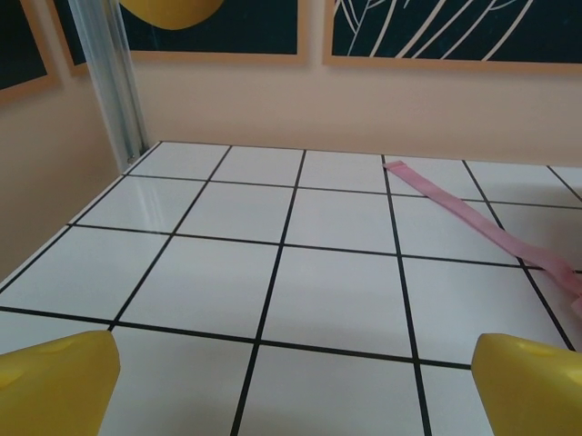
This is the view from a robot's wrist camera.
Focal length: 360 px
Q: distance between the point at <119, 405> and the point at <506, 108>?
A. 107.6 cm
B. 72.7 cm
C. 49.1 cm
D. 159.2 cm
C

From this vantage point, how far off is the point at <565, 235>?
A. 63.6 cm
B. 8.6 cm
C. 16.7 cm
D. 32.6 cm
D

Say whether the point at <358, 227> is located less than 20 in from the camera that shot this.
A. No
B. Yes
B

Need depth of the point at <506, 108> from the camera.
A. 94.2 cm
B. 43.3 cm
B

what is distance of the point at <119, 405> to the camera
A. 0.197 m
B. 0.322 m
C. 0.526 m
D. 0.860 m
A

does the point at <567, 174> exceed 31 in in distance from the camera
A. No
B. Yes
A

